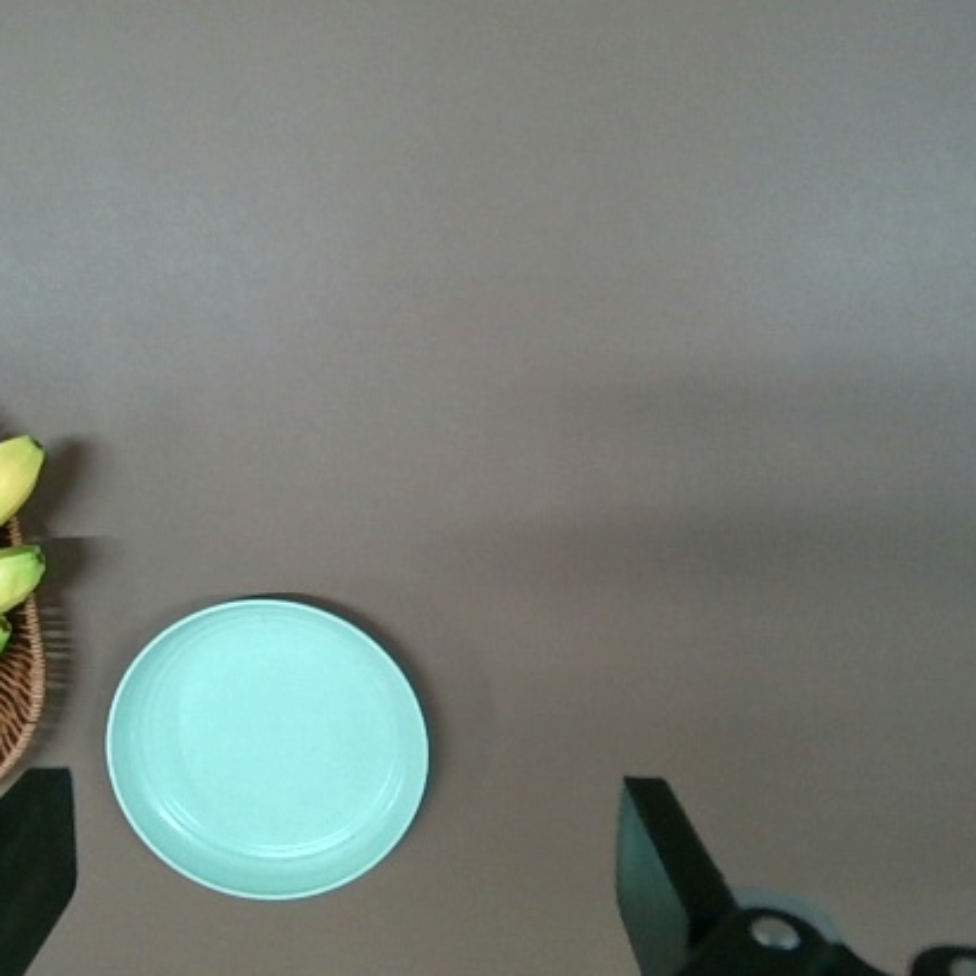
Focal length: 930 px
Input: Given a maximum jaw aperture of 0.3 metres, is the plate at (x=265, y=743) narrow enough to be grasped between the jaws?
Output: yes
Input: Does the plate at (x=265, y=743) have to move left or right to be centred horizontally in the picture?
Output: right
